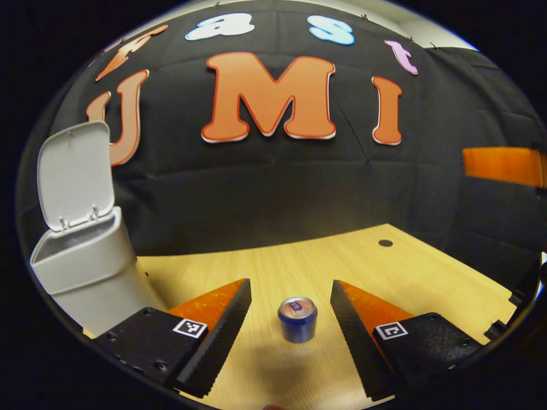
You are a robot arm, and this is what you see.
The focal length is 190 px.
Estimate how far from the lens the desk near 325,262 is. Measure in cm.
About 52.6 cm

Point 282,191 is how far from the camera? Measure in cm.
About 54.2 cm

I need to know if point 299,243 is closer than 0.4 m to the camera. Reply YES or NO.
NO

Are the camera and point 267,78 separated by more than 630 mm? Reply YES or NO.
NO

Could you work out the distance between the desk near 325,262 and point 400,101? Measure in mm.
About 718 mm

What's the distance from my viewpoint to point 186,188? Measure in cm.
About 49.5 cm

